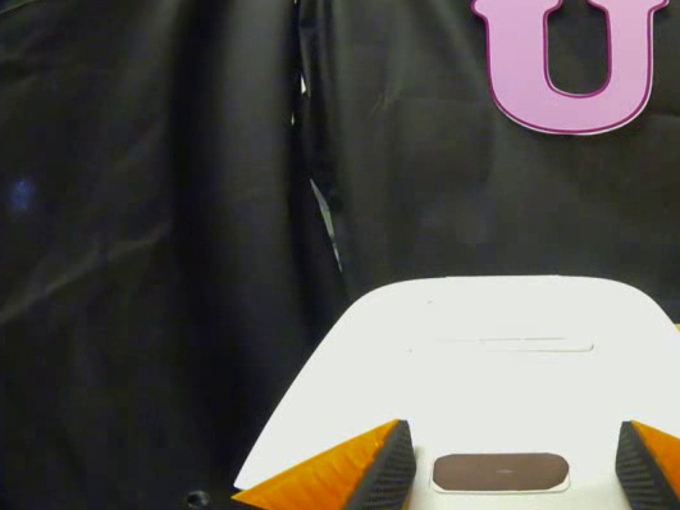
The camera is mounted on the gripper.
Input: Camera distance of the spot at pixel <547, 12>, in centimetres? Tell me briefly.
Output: The estimated depth of the spot at pixel <547, 12> from the camera is 47.2 cm.
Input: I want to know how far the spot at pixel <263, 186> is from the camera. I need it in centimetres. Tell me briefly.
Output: In this image, the depth of the spot at pixel <263, 186> is roughly 62.1 cm.
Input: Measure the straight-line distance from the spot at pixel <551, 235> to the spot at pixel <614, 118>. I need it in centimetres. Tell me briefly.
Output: The spot at pixel <551, 235> and the spot at pixel <614, 118> are 24.5 cm apart.
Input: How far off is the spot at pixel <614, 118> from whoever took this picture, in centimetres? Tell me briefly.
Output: The spot at pixel <614, 118> lies at roughly 47.8 cm from the camera.
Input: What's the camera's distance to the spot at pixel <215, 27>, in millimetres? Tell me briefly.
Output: The spot at pixel <215, 27> has a depth from the camera of 513 mm.
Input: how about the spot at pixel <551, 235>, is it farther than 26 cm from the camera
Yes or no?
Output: yes
